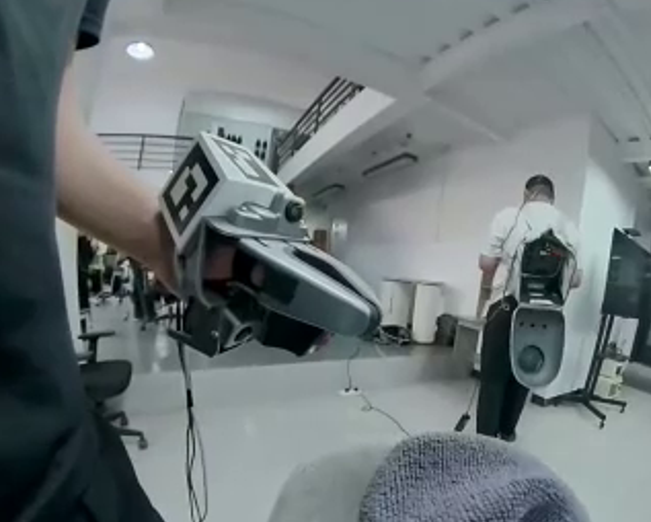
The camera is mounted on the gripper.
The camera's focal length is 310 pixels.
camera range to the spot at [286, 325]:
25.2cm.
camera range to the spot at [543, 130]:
274.2cm.
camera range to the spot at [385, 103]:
304.8cm.
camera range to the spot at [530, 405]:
231.4cm.
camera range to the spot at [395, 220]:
488.0cm.
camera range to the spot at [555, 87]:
225.7cm.
